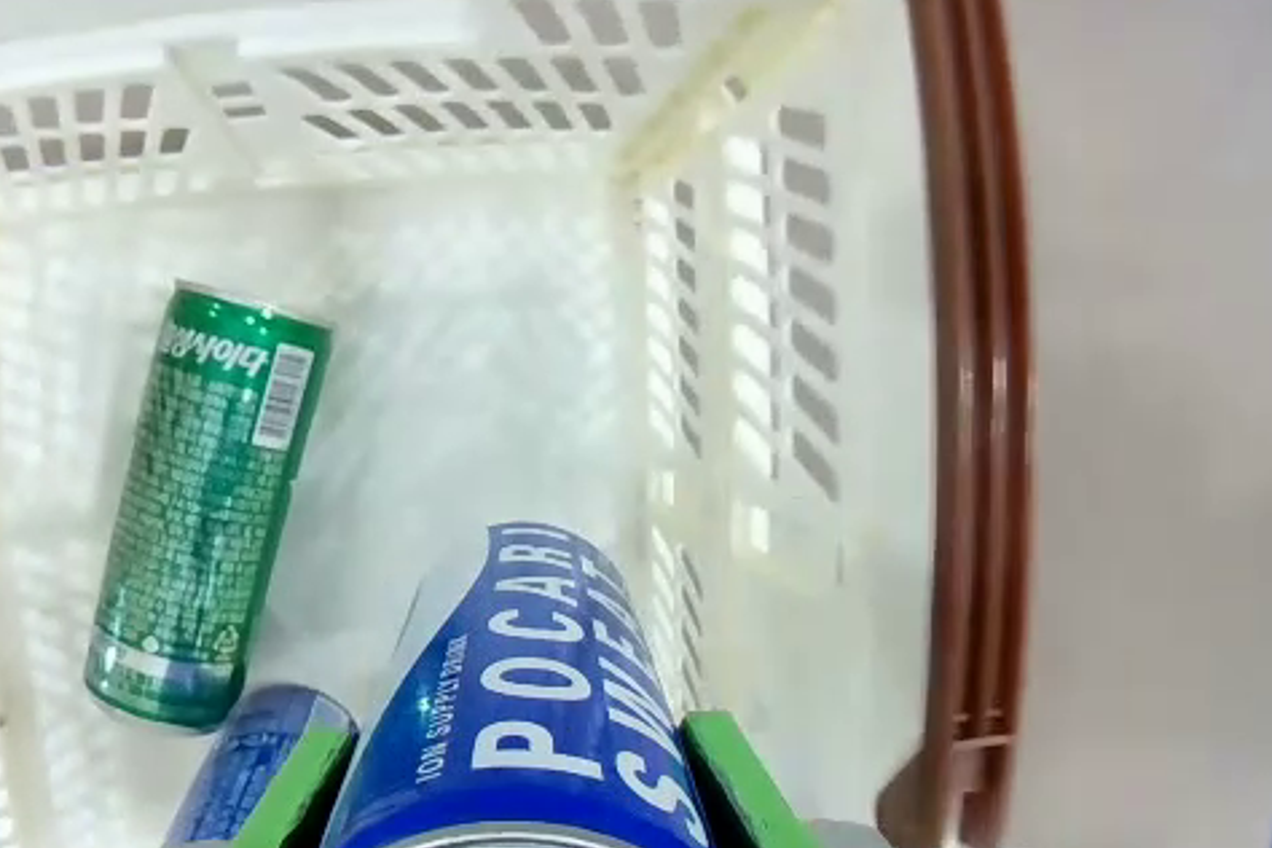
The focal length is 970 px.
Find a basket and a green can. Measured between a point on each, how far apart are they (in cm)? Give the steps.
Basket: at (615, 127), depth ≈ 25.4 cm
Green can: at (234, 382), depth ≈ 26.3 cm
Gap in the image plane ≈ 12.7 cm
Depth gap = 26.3 − 25.4 = 0.9 cm
Distance = √(gap in the image plane² + depth gap²) = √(12.7² + 0.9²) = 12.7 cm
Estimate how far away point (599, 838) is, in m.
0.095
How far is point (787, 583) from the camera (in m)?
0.204
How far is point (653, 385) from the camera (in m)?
0.310
